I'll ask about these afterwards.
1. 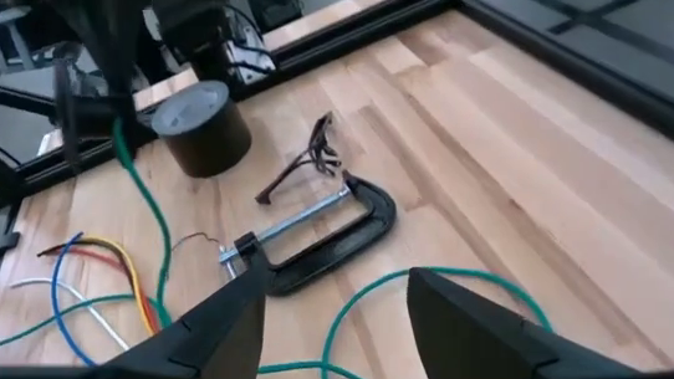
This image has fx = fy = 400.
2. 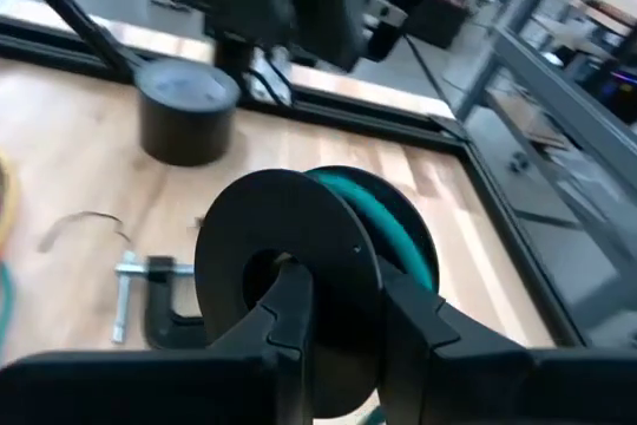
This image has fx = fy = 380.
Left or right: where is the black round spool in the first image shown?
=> Left.
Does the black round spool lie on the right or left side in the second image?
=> Left.
